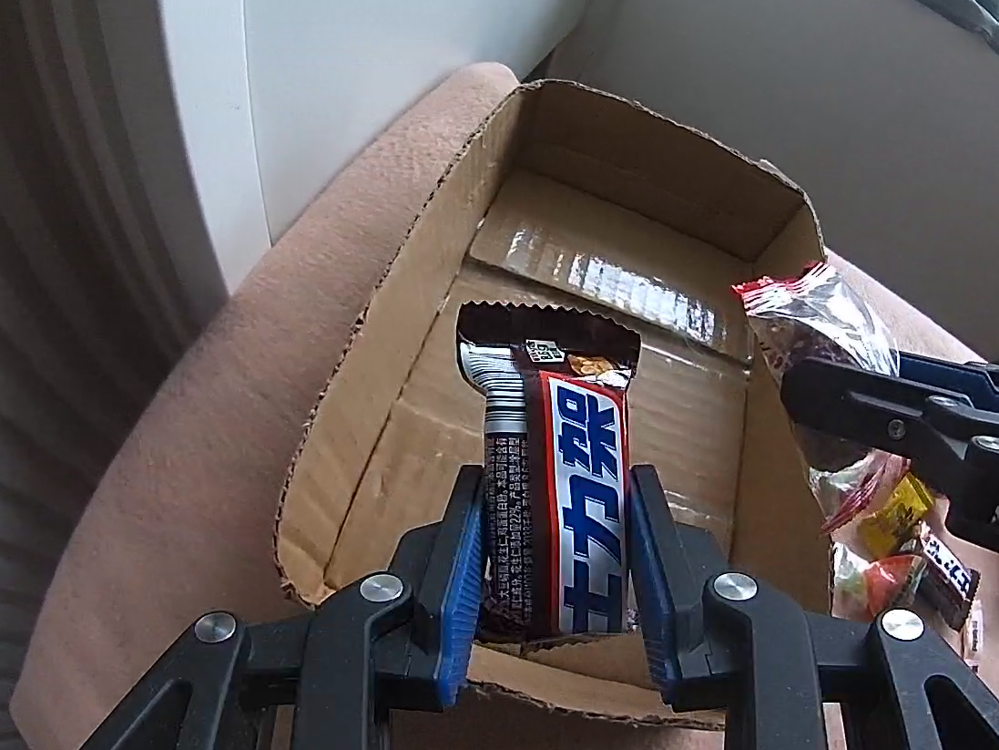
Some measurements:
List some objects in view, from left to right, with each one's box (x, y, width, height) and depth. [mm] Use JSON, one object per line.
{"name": "cardboard box", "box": [276, 81, 553, 643], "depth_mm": 308}
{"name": "yellow candy packet", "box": [854, 473, 80, 87], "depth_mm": 248}

